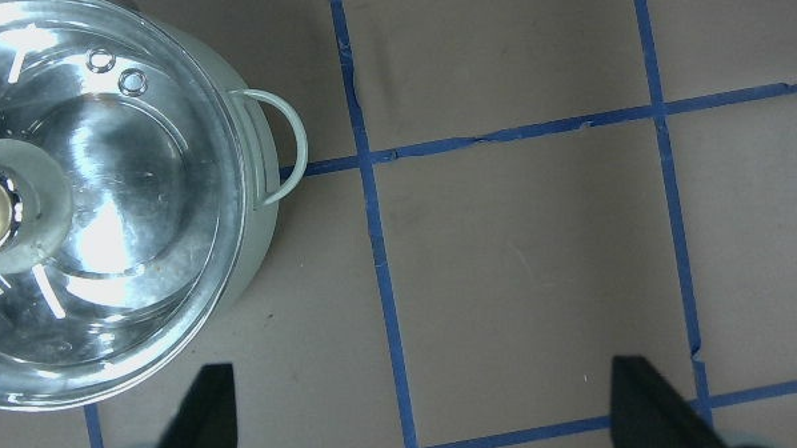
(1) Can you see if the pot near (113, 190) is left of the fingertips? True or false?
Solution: True.
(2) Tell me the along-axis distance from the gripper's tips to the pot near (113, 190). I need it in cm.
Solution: 26.8
